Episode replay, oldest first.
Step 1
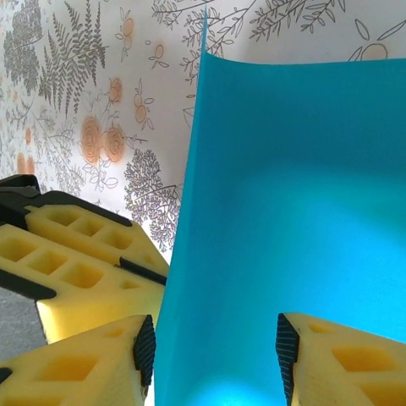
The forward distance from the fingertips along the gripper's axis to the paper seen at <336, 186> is 2.0 inches.
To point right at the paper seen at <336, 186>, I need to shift 1.9 inches to the right and 0.9 inches up.
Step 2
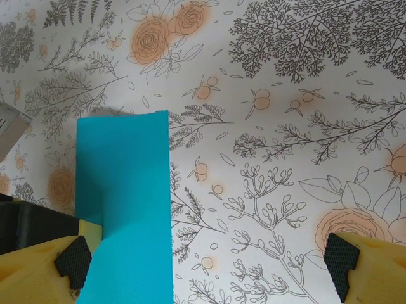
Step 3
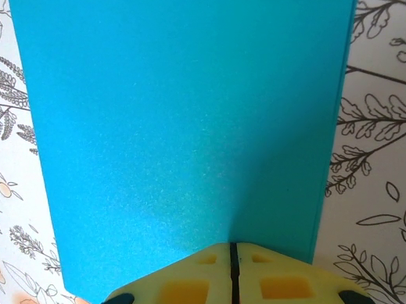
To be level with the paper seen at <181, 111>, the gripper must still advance 0.3 inches.
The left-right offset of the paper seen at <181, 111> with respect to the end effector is 0.6 inches to the left.
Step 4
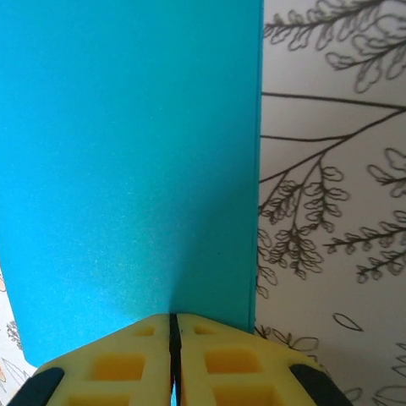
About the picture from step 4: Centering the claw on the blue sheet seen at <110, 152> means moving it 0.7 inches to the left and 1.9 inches up.
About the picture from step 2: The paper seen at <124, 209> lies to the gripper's left.
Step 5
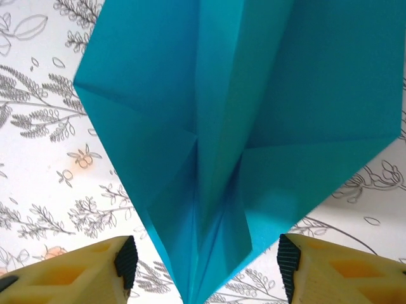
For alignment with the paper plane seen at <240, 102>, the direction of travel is right.
